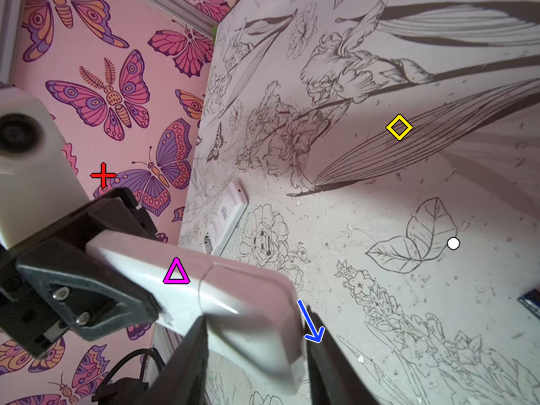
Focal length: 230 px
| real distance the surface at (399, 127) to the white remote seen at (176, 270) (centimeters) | 19.4 |
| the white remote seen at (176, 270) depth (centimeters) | 9.7 |
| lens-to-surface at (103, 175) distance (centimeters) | 53.5 |
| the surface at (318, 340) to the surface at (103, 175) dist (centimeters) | 63.3 |
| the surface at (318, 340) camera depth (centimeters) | 7.9 |
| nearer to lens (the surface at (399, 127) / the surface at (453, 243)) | surface at (453, 243) |
